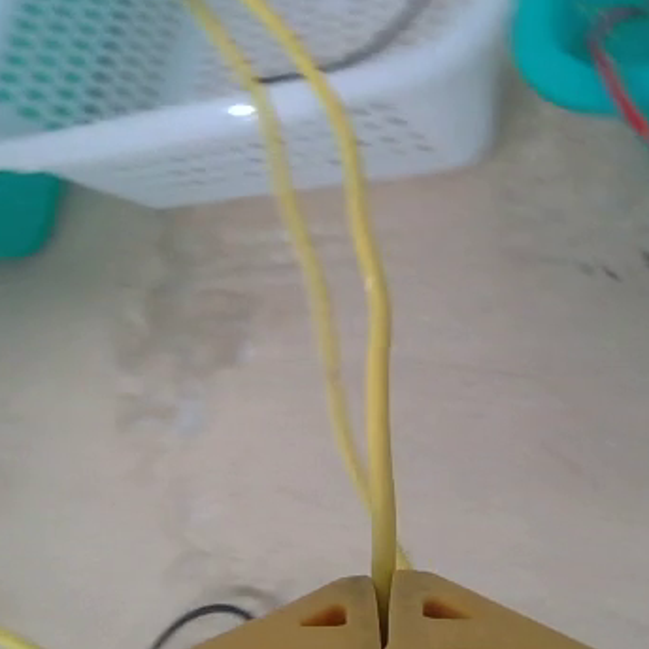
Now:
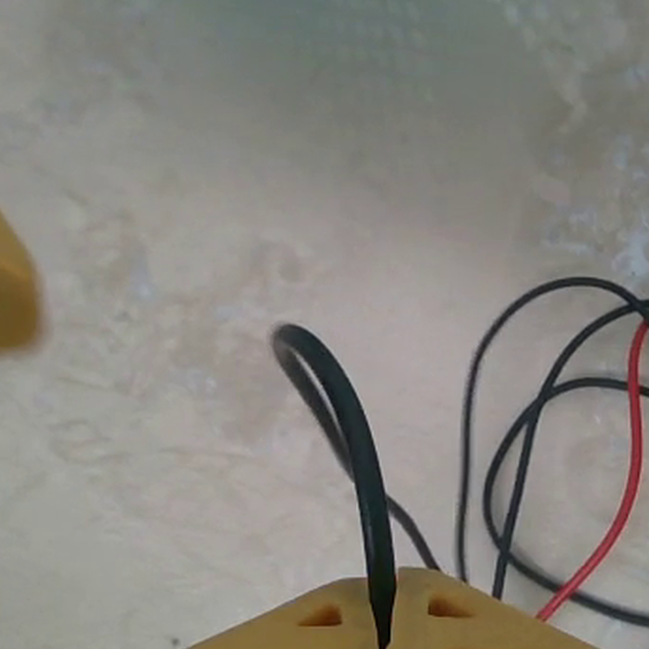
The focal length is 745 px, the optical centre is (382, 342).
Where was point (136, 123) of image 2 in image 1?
out of view
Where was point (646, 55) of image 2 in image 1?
[175, 277]
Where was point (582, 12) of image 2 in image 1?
[135, 259]
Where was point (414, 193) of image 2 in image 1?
[44, 417]
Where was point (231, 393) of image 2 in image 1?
out of view
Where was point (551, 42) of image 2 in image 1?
[119, 284]
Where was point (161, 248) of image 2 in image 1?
out of view
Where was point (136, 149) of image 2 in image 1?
out of view
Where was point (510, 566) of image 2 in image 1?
out of view
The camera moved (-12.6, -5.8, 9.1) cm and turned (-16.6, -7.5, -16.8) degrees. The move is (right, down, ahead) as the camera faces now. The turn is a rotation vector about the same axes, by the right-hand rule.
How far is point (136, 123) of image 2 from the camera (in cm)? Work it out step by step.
In image 1: out of view, so can't triangulate
Depth by eye ≈ 38.3 cm
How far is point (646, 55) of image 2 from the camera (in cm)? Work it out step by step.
In image 1: (175, 277)
Lens distortion: small
Without the rotation = (175, 277) rotated by (16.6, 7.5, 16.8) degrees = (325, 7)
Parallax in x = 325 − 646 = -321 px
Pixels from centre = 325 − 382 = -57 px
Depth = (focal length × move right − pixels from centre × move ahead) / parallax = (745 × (-12.6) − (-57) × 9.1) / (-321) = (-9387 − (-518.7)) / (-321) = -8868.3 / (-321) = 27.6 cm
